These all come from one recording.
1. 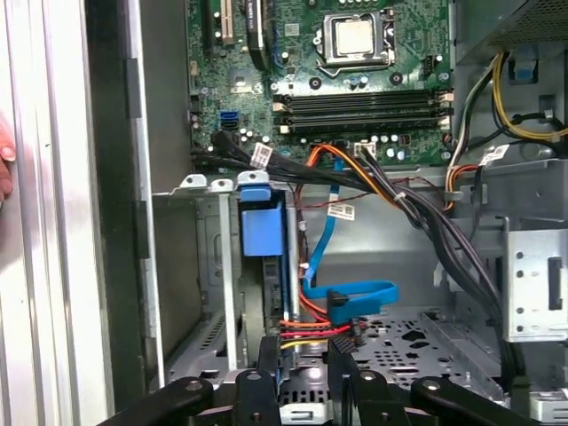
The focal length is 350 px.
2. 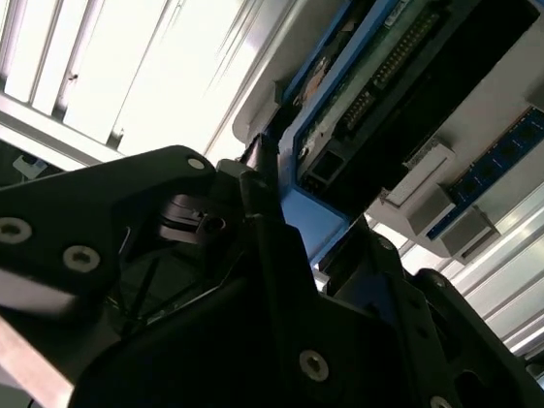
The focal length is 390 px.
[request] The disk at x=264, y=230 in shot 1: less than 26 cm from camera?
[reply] yes
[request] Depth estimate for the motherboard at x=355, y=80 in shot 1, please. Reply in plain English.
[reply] I'd say 32.4 cm.
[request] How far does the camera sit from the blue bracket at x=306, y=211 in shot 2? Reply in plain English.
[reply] 11.8 cm.
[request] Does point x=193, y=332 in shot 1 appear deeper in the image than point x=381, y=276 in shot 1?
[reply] no
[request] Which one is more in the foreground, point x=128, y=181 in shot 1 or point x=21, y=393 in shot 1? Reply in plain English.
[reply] Point x=128, y=181 in shot 1 is in front.
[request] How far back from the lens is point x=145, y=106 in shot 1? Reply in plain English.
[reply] Roughly 19.0 cm from the viewpoint.
